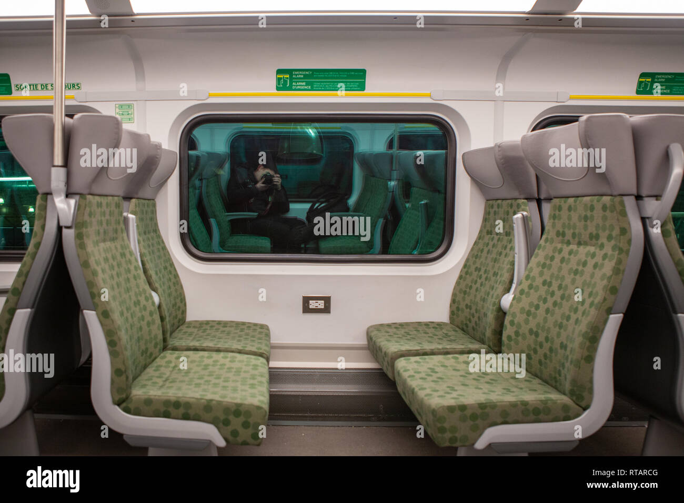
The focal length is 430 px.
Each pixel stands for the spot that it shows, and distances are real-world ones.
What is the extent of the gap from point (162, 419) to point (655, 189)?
2.17 meters

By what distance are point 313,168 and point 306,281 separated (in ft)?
2.67

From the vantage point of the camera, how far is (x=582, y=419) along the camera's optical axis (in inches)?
69.3

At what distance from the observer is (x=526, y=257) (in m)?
2.45

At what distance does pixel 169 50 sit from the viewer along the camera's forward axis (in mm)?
2857

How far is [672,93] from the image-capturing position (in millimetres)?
2965

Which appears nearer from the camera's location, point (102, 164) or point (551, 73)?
point (102, 164)

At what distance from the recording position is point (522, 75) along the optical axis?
9.55 feet

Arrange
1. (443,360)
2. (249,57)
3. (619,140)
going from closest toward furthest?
(619,140)
(443,360)
(249,57)

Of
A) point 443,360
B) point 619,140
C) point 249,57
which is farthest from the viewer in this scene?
point 249,57

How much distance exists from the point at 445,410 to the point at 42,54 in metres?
3.36

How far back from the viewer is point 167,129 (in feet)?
9.66

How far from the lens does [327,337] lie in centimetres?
303

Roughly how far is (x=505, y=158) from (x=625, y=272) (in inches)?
40.7

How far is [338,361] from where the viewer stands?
3.03 m

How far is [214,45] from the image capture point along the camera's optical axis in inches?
112

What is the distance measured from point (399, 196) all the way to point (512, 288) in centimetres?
108

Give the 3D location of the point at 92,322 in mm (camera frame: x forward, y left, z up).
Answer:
(1681, 966, -276)

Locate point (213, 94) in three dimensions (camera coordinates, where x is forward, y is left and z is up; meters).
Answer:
(2.91, 0.86, 1.05)

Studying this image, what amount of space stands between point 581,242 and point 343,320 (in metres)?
1.62

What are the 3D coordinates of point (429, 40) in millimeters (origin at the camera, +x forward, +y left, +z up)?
(2822, -569, 1373)

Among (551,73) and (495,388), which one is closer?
(495,388)
